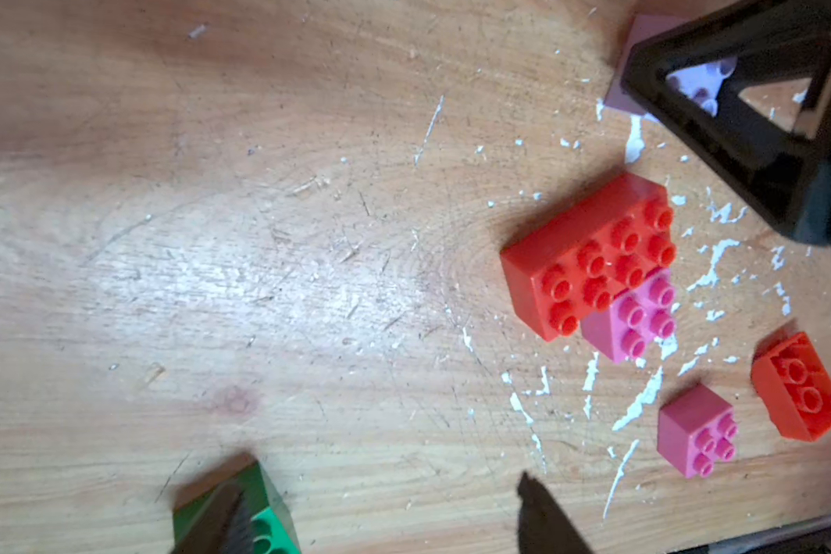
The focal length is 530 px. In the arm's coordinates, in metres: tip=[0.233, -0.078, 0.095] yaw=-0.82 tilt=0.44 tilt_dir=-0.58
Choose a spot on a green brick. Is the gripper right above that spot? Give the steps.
Green brick: at (274, 534)
Where the gripper would land: (267, 293)
Error right in the image ≈ -0.008 m
Error up in the image ≈ -0.075 m
Image right, in the arm's axes = (cos(yaw), sin(yaw)) = (cos(-0.82), sin(-0.82)) = (0.682, -0.731)
Image up, in the arm's axes = (-sin(yaw), cos(yaw)) = (0.731, 0.682)
Move = error right × image right + error up × image up = -0.008 × (0.682, -0.731) + (-0.075) × (0.731, 0.682) = (-0.060, -0.045) m
Goal = tip + move = (0.233, -0.078) + (-0.060, -0.045) = (0.173, -0.123) m
Distance to move = √((-0.060)² + (-0.045)²) = 0.075 m
Lined up (within 0.02 m)? 0.075 ≥ 0.02, so no
